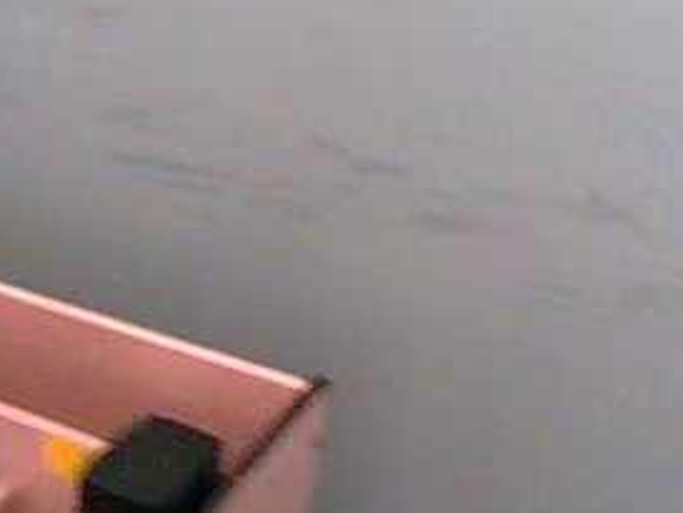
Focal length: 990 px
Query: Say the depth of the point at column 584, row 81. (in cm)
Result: 36.3
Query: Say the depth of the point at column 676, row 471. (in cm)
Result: 40.0
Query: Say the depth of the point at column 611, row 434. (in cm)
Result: 40.3
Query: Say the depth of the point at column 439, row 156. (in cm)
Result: 38.9
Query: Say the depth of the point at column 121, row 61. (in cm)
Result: 42.1
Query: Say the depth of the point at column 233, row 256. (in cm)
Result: 43.5
